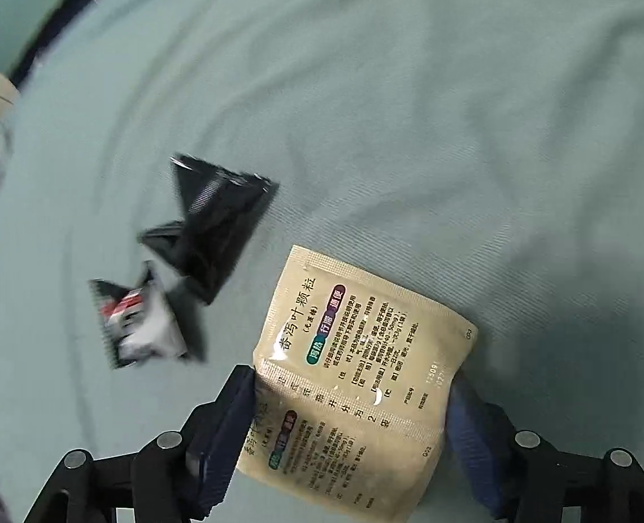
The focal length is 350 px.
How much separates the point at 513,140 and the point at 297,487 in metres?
0.160

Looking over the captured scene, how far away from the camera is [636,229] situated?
0.330 ft

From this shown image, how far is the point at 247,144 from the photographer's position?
0.179 metres

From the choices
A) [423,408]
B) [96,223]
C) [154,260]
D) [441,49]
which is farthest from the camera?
[96,223]

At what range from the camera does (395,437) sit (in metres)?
0.096

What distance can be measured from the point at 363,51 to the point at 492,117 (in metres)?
0.080

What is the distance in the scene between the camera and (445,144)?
139 millimetres

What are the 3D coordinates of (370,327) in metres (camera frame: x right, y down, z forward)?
(0.015, 0.020, 0.105)

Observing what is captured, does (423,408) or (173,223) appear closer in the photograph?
(423,408)

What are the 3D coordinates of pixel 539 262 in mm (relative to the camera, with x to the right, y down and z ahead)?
(83, -1, 116)

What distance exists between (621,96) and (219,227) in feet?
0.699

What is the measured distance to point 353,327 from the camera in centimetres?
10.5

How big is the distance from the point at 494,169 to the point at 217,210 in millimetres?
128

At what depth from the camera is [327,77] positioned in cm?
16.9

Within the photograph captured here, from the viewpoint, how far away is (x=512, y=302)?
0.384 feet

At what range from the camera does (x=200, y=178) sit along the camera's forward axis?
0.168 m

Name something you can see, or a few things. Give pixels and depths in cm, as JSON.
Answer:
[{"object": "bed", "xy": [461, 98], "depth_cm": 14.0}]

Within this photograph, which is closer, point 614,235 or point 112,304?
point 614,235
